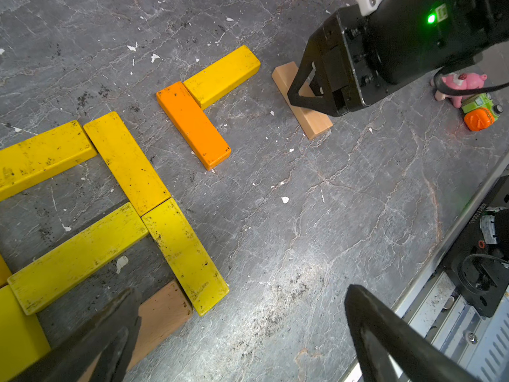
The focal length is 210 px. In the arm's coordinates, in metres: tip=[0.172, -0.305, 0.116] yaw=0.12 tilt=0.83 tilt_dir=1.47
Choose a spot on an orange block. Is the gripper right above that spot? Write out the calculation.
Orange block: pixel (186, 114)
Spot straight below the gripper: (218, 285)
Offset right in the picture ≈ -0.039 m
Offset up in the picture ≈ 0.145 m
Picture right, in the arm's axes = (cos(yaw), sin(yaw)) = (cos(0.12), sin(0.12)) = (0.993, 0.120)
Picture up, in the arm's axes = (-sin(yaw), cos(yaw)) = (-0.120, 0.993)
Move = offset right * picture right + offset up * picture up = -0.039 * (0.993, 0.120) + 0.145 * (-0.120, 0.993) = (-0.056, 0.139) m
Goal = tip + move = (0.172, -0.305) + (-0.056, 0.139) = (0.116, -0.166) m
Length of the move = sqrt((-0.056)^2 + 0.139^2) = 0.150 m
Lined up (within 0.02 m)? 0.150 >= 0.02, so no
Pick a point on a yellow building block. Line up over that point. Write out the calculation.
Yellow building block: pixel (218, 80)
Spot straight below the gripper: (218, 285)
Offset right in the picture ≈ -0.010 m
Offset up in the picture ≈ 0.188 m
Picture right, in the arm's axes = (cos(yaw), sin(yaw)) = (cos(0.12), sin(0.12)) = (0.993, 0.120)
Picture up, in the arm's axes = (-sin(yaw), cos(yaw)) = (-0.120, 0.993)
Move = offset right * picture right + offset up * picture up = -0.010 * (0.993, 0.120) + 0.188 * (-0.120, 0.993) = (-0.032, 0.185) m
Goal = tip + move = (0.172, -0.305) + (-0.032, 0.185) = (0.140, -0.120) m
Length of the move = sqrt((-0.032)^2 + 0.185^2) = 0.188 m
Lined up already (within 0.02 m)? 0.188 >= 0.02, so no
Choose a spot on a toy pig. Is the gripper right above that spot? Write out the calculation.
Toy pig: pixel (466, 81)
Spot straight below the gripper: (218, 285)
Offset right in the picture ≈ 0.350 m
Offset up in the picture ≈ 0.250 m
Picture right, in the arm's axes = (cos(yaw), sin(yaw)) = (cos(0.12), sin(0.12)) = (0.993, 0.120)
Picture up, in the arm's axes = (-sin(yaw), cos(yaw)) = (-0.120, 0.993)
Move = offset right * picture right + offset up * picture up = 0.350 * (0.993, 0.120) + 0.250 * (-0.120, 0.993) = (0.318, 0.290) m
Goal = tip + move = (0.172, -0.305) + (0.318, 0.290) = (0.490, -0.015) m
Length of the move = sqrt(0.318^2 + 0.290^2) = 0.430 m
Lined up (within 0.02 m)? 0.430 >= 0.02, so no
